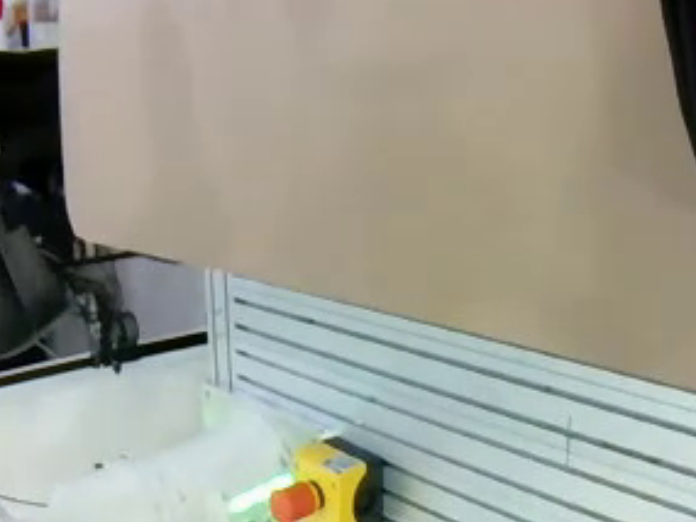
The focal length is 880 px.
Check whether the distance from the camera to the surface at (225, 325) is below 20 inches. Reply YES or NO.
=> NO.
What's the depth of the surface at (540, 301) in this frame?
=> The depth is 19.2 inches.
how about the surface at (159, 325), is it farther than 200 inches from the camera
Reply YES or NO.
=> NO.
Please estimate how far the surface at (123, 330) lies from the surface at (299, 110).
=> Roughly 106.5 inches.
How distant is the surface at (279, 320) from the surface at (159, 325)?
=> That's roughly 82.3 inches.
